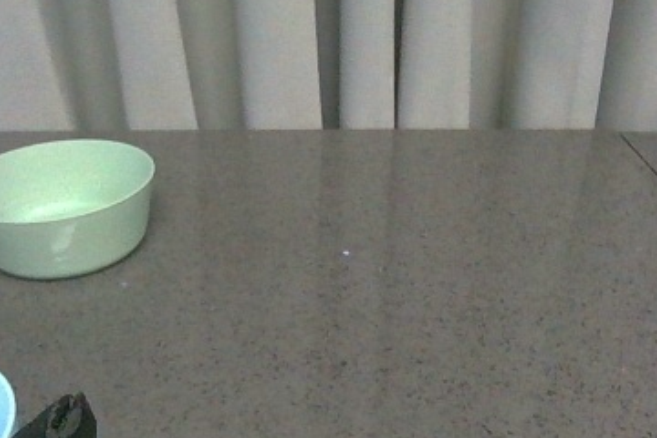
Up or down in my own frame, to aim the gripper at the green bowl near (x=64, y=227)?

Down

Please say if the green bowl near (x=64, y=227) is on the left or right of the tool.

Left

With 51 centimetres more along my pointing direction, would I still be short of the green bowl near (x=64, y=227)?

No

